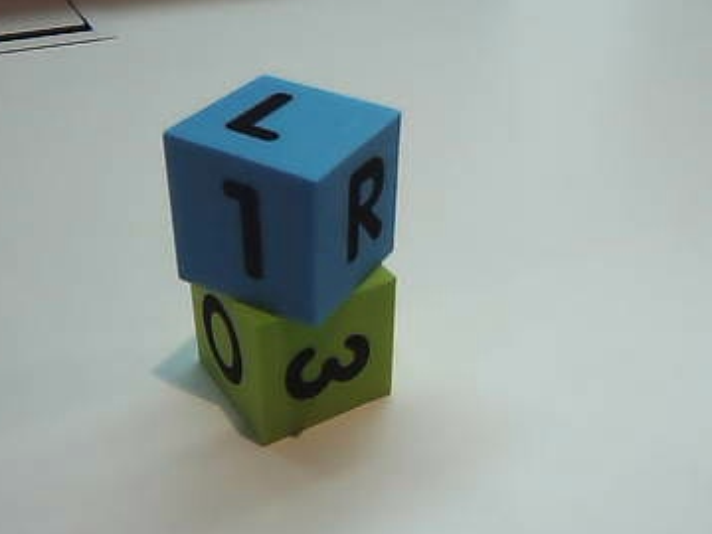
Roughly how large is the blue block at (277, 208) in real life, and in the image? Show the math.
Actual size ~ 7.2 cm
Edge pixels: (273, 311), (284, 82)
Size in the image = sqrt((284 - 273)**2 + (311 - 82)**2) = 229 px
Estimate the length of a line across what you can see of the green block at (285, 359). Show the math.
Actual size ~ 6.6 cm
Edge pixels: (205, 367), (392, 349)
Size in the image = sqrt((392 - 205)**2 + (367 - 349)**2) = 188 px
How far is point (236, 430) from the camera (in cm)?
29.6
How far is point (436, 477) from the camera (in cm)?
28.3
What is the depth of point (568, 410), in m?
0.311
